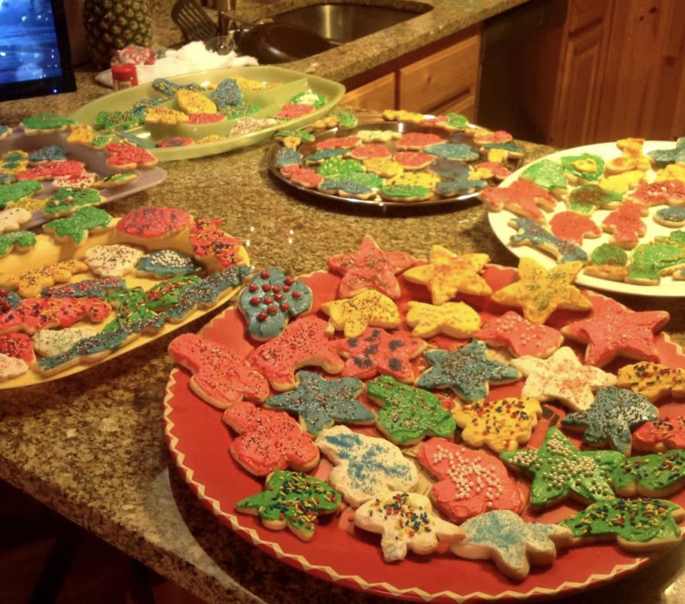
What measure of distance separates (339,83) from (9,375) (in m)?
1.25

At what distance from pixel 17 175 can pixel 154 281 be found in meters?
0.42

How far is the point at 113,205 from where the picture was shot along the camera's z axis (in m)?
1.30

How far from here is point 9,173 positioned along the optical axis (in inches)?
51.7

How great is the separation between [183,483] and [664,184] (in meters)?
0.88

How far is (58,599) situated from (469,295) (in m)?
1.12

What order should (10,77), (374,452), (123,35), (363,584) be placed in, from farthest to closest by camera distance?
(123,35) → (10,77) → (374,452) → (363,584)

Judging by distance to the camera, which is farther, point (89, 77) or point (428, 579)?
point (89, 77)

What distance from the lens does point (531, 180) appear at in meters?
1.23

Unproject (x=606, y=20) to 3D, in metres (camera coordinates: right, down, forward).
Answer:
(1.10, -1.18, 3.24)

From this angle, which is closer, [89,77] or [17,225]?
[17,225]

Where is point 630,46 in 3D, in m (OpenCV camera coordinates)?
(1.25, -1.11, 3.37)

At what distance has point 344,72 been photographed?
74.8 inches

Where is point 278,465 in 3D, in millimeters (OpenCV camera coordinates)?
(-58, 150, 713)

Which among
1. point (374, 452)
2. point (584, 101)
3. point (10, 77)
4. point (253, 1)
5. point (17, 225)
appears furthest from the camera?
point (584, 101)

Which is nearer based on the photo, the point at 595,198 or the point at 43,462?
the point at 43,462

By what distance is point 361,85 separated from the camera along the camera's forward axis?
2.04 meters

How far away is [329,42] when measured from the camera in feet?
7.61

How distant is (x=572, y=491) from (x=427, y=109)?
5.95 feet

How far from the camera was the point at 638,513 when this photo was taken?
2.09 ft

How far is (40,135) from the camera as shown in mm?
1420

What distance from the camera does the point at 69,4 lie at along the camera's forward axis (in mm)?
1990

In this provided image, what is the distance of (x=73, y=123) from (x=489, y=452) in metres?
1.04
